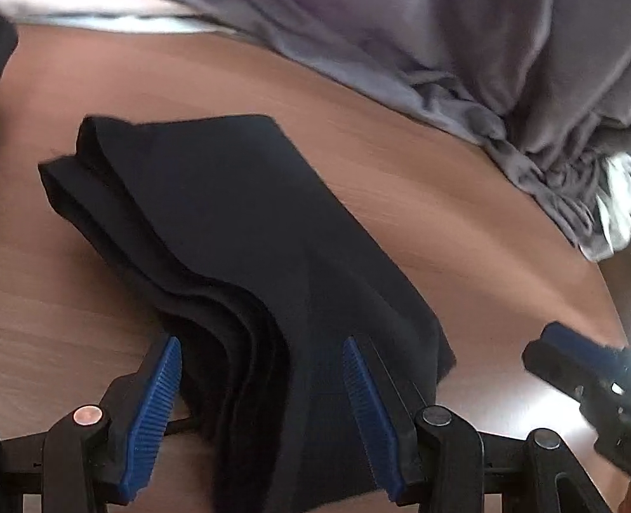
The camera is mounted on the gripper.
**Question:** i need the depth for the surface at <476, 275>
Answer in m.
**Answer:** about 0.333m

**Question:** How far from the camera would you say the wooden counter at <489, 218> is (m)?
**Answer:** about 0.414m

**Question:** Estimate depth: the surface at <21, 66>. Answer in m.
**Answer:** about 0.214m

